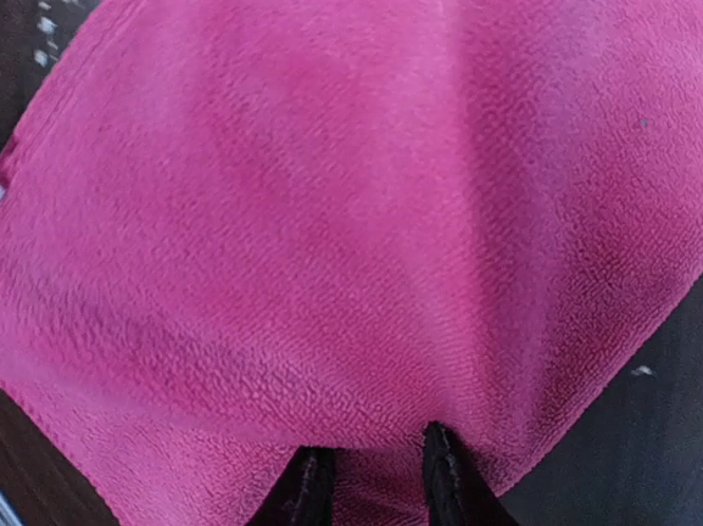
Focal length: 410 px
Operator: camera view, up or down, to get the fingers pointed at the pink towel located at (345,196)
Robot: Up
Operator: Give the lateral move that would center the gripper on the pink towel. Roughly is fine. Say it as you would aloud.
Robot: Left: seven millimetres
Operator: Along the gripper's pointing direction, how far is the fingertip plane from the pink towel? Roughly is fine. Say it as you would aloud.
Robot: Thirteen millimetres
